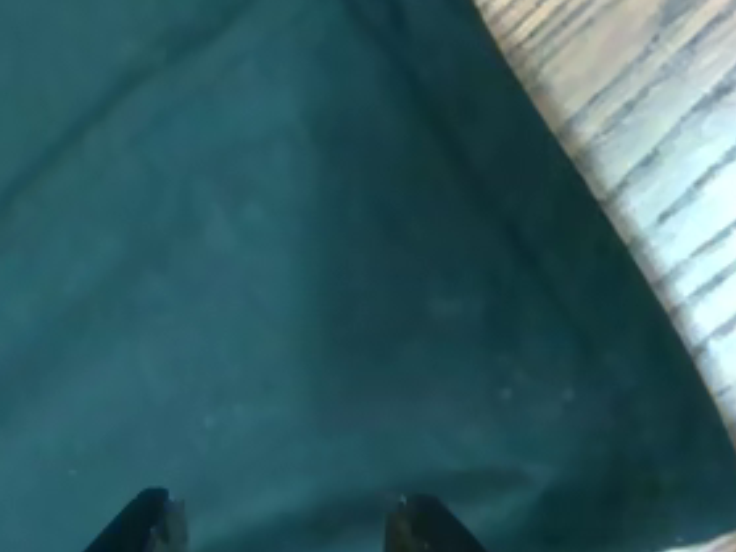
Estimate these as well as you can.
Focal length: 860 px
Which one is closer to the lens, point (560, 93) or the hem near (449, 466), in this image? Point (560, 93).
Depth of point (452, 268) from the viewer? Approximately 0.191 m.
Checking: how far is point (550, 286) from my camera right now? Approximately 0.191 m.
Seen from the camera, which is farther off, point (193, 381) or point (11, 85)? Point (193, 381).
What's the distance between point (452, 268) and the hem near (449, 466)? Approximately 0.053 m.
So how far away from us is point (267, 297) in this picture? Approximately 0.197 m.
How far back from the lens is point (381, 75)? Approximately 0.173 m.
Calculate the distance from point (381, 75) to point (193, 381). Approximately 0.088 m.
